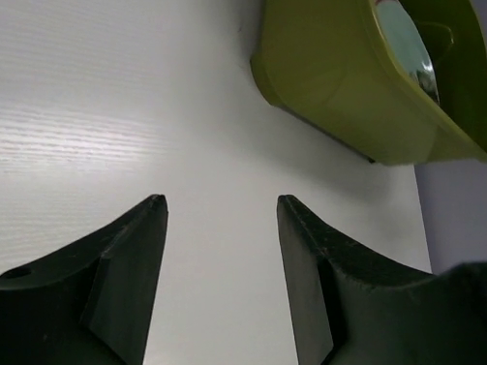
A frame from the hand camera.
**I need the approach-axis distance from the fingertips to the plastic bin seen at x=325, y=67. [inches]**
9.2 inches

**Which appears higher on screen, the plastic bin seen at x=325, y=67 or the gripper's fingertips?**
the plastic bin seen at x=325, y=67

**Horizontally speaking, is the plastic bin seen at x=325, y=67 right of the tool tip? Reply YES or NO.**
YES

